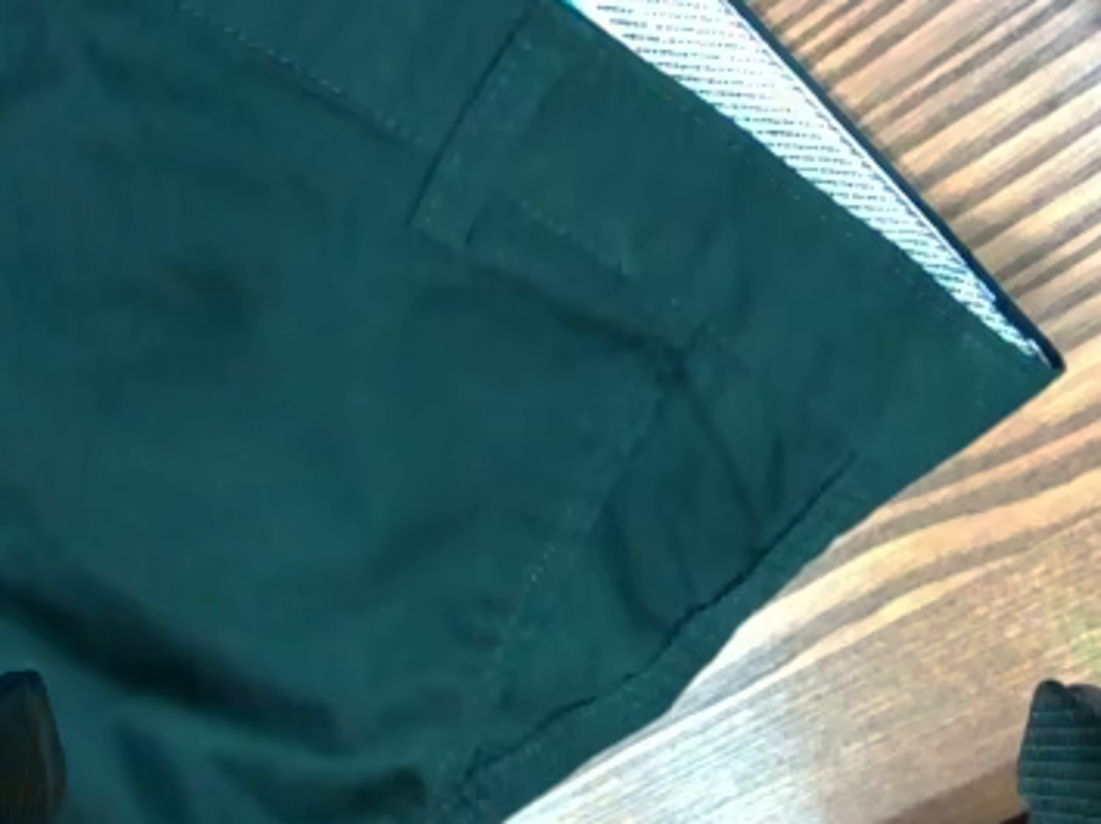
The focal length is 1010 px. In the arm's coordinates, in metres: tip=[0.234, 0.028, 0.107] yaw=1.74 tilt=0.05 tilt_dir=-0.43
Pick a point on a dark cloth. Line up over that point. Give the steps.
Dark cloth: at (231, 346)
Going straight down, the gripper lands at: (582, 265)
Offset right in the picture ~ -0.073 m
Offset up in the picture ~ -0.020 m
Picture right, in the arm's axes = (cos(yaw), sin(yaw)) = (cos(1.74), sin(1.74)) = (-0.168, 0.986)
Picture up, in the arm's axes = (-sin(yaw), cos(yaw)) = (-0.986, -0.168)
Move = offset right * picture right + offset up * picture up = -0.073 * (-0.168, 0.986) + (-0.020) * (-0.986, -0.168) = (0.032, -0.069) m
Goal = tip + move = (0.234, 0.028) + (0.032, -0.069) = (0.266, -0.041) m
Length of the move = sqrt(0.032**2 + (-0.069)**2) = 0.076 m
Lined up before the move (within 0.02 m)? 0.076 >= 0.02, so no
